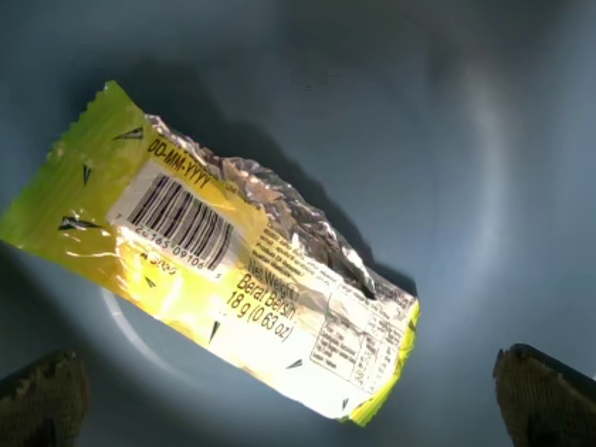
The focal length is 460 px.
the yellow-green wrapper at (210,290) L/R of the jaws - left
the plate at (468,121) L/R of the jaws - right
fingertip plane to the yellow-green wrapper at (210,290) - 2.4 cm
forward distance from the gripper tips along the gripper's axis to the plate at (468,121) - 8.0 cm
